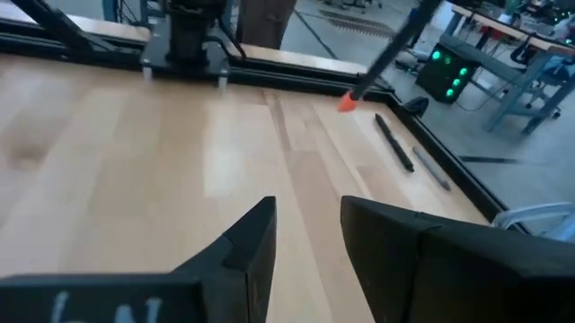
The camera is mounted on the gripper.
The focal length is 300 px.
the dark stick at column 408, row 165 depth estimate (meters) ... 0.404
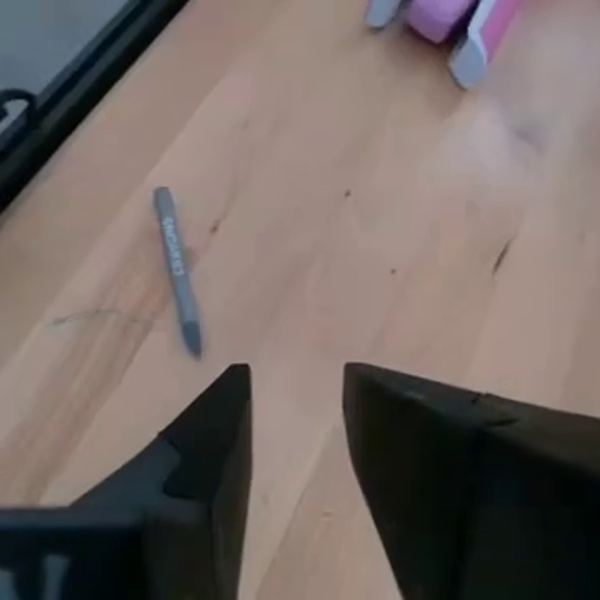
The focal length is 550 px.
the grey crayon at column 164, row 199 depth estimate (meters) ... 0.277
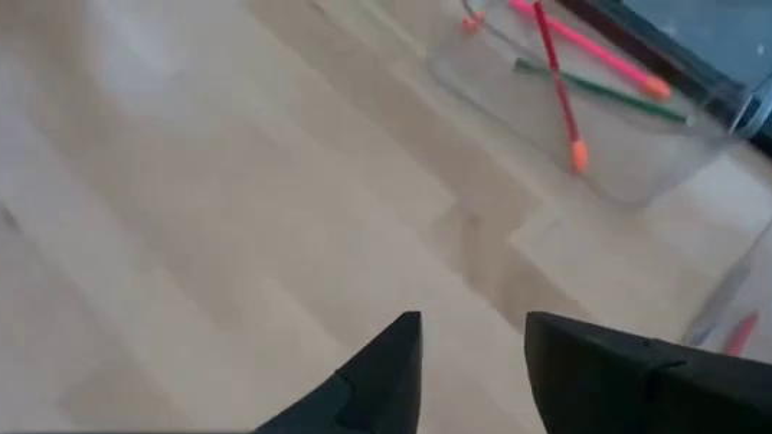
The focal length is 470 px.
the red stick at column 578, row 149 depth estimate (meters) ... 0.389
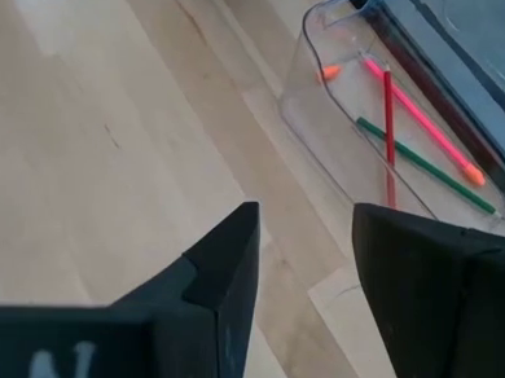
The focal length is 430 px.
the red stick at column 387, row 74 depth estimate (meters) ... 0.450
